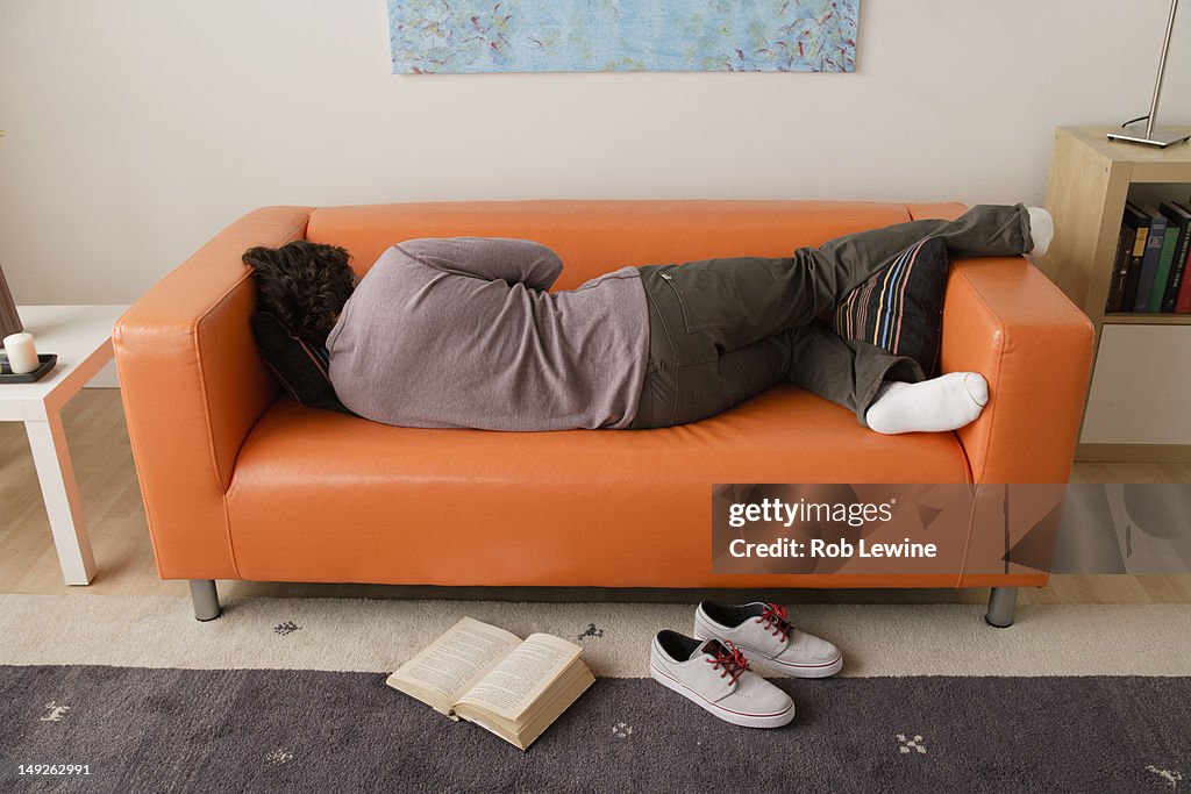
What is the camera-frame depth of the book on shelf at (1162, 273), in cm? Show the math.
Opposite edges: (1173, 224), (1152, 313)
Real size across the view ≈ 22.0 cm
Apparent size = √((1173 - 1152)² + (313 - 224)²) = 91 px
Focal length ≈ 1020 px
Distance from the camera = focal length · real size / apparent size = 1020 · 22.0 / 91 = 246.6 cm
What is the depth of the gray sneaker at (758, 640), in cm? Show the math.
Opposite edges: (698, 603), (842, 669)
Real size across the view ≈ 29.2 cm
Apparent size = √((842 - 698)² + (669 - 603)²) = 158 px
Distance from the camera = focal length · real size / apparent size = 1020 · 29.2 / 158 = 188.5 cm
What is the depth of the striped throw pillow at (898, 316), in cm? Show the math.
Opposite edges: (927, 238), (927, 378)
Real size across the view ≈ 28.0 cm
Apparent size = 378 - 238 = 140 px
Distance from the camera = focal length · real size / apparent size = 1020 · 28.0 / 140 = 204.0 cm
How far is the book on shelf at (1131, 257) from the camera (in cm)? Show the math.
Opposite edges: (1138, 209), (1121, 312)
Real size across the view ≈ 25.1 cm
Apparent size = √((1138 - 1121)² + (312 - 209)²) = 104 px
Distance from the camera = focal length · real size / apparent size = 1020 · 25.1 / 104 = 246.2 cm
